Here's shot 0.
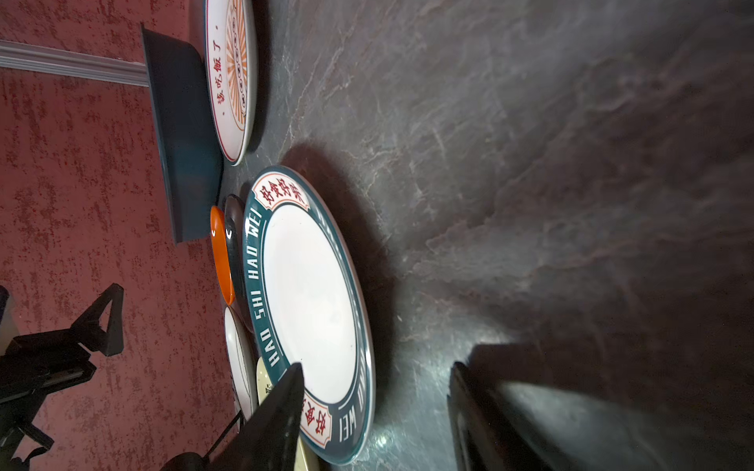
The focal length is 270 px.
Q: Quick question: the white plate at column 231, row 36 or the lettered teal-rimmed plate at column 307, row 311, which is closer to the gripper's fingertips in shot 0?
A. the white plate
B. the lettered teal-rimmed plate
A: B
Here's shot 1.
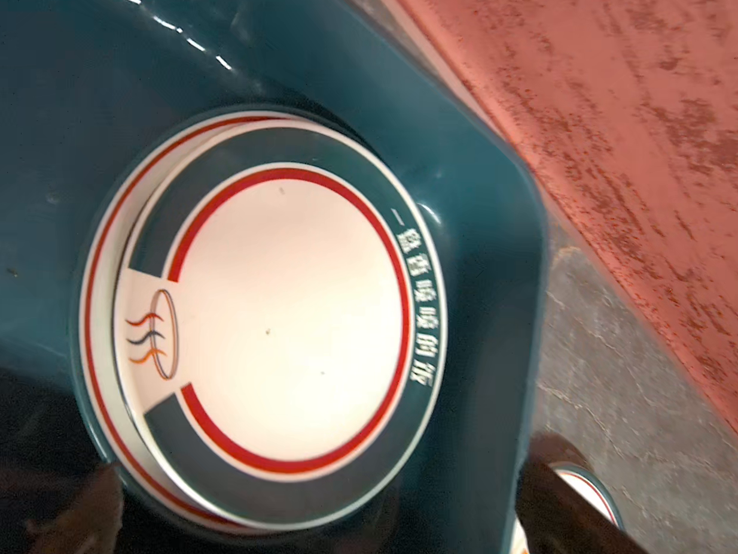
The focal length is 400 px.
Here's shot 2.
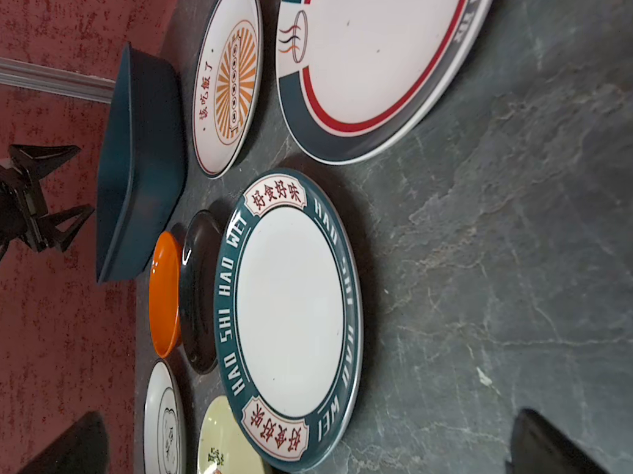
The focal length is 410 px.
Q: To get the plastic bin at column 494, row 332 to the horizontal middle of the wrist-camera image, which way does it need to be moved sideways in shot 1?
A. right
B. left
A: B
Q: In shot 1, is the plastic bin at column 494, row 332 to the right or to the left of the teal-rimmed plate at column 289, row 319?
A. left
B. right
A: B
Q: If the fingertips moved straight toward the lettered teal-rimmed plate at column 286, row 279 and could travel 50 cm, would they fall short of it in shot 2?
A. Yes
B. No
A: B
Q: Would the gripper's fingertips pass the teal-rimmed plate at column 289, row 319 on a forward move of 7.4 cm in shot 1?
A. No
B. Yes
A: A
